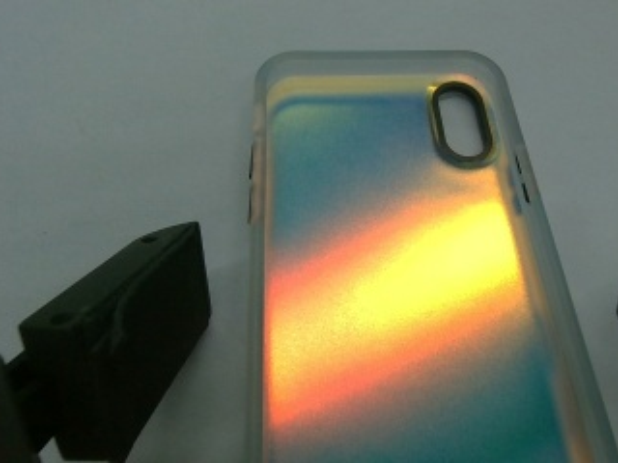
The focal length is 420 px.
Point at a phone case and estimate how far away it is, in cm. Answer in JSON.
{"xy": [421, 365], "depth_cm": 9.8}
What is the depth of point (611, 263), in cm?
11.5
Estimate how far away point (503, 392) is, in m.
0.097
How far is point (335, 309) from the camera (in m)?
0.102
